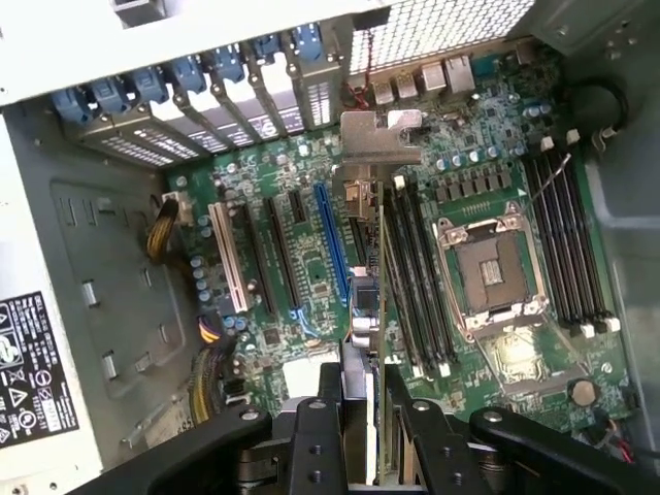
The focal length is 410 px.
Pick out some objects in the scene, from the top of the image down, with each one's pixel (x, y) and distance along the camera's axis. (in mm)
- black cable bundle: [604, 83]; 272 mm
- black RAM module: [559, 210]; 317 mm
- black RAM module: [279, 239]; 313 mm
- black cable bundle: [157, 241]; 256 mm
- silver CPU socket: [490, 269]; 320 mm
- black RAM module: [266, 290]; 315 mm
- black cable bundle: [206, 399]; 245 mm

